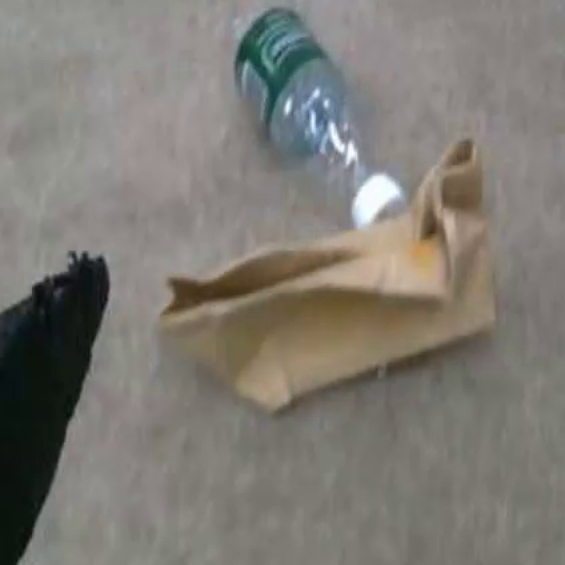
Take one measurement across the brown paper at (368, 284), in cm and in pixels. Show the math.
Physical size ≈ 15.5 cm
Edge pixels: (203, 363), (485, 229)
Apparent size = √((485 − 203)² + (363 − 229)²) = 312 px
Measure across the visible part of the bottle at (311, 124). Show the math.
Physical size ≈ 5.1 cm
Edge pixels: (275, 146), (346, 103)
Apparent size = √((346 − 275)² + (146 − 103)²) = 83 px
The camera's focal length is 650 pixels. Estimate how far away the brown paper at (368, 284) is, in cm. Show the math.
Distance = focal length × physical size ÷ apparent size = 650 × 15.5 ÷ 312 = 32.3 cm
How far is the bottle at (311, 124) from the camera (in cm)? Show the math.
Distance = focal length × physical size ÷ apparent size = 650 × 5.1 ÷ 83 = 39.9 cm
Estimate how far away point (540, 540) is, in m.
0.310
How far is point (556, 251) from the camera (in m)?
0.395
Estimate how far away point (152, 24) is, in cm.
56.0
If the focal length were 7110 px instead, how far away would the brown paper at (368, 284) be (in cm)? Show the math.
Distance = focal length × physical size ÷ apparent size = 7110 × 15.5 ÷ 312 = 353.2 cm
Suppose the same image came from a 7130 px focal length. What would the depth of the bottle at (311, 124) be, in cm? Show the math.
Distance = focal length × physical size ÷ apparent size = 7130 × 5.1 ÷ 83 = 438.1 cm
